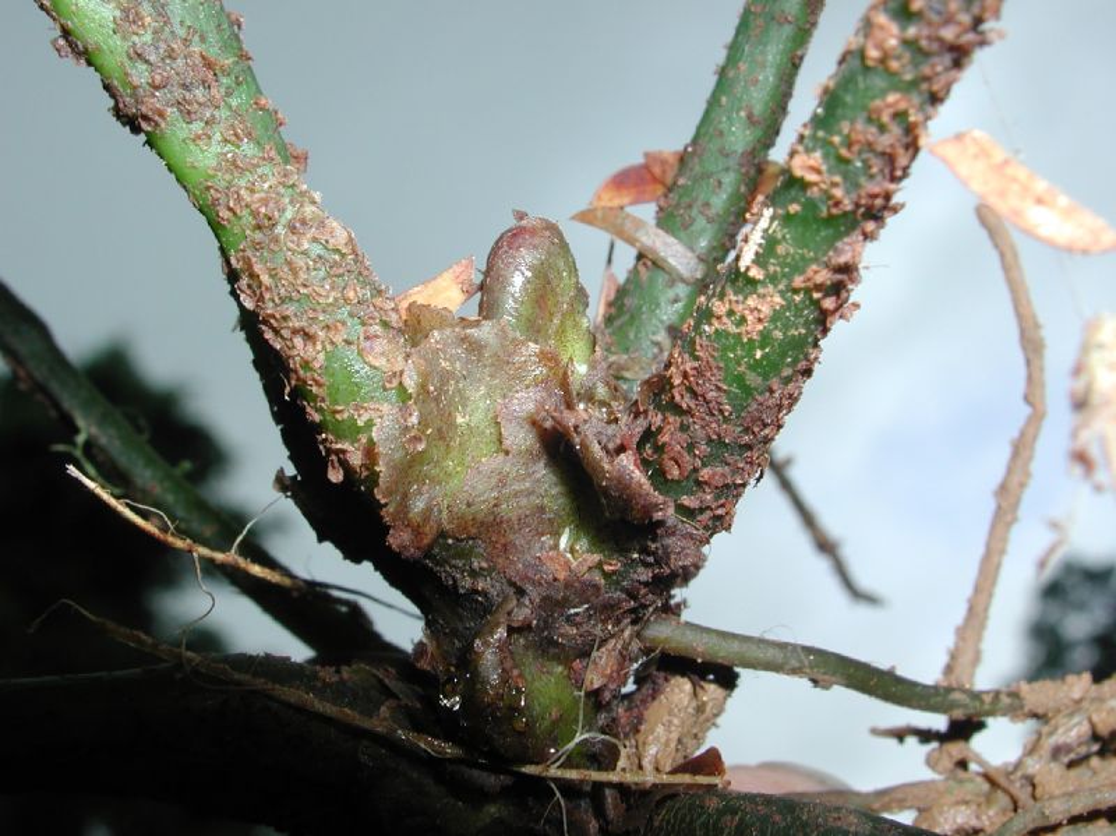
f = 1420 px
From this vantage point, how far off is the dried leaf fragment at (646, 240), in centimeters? ~13.5 centimeters.
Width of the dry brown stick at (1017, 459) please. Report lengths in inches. ~0.1 inches.
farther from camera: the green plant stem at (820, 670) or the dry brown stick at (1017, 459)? The dry brown stick.
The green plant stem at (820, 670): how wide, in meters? ~0.003 meters.
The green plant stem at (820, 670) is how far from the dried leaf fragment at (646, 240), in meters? ~0.043 meters.
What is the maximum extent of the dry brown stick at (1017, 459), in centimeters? ~5.0 centimeters.
